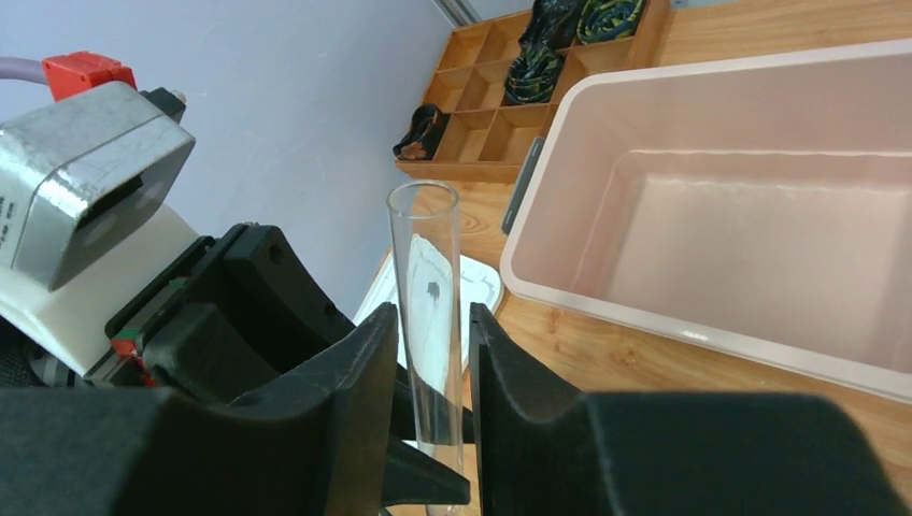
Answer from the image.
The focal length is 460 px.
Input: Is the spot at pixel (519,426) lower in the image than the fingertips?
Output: yes
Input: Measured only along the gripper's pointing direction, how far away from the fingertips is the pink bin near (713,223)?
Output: 23.1 cm
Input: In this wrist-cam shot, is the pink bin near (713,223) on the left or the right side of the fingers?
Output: right
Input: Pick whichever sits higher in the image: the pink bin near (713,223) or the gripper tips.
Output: the pink bin near (713,223)
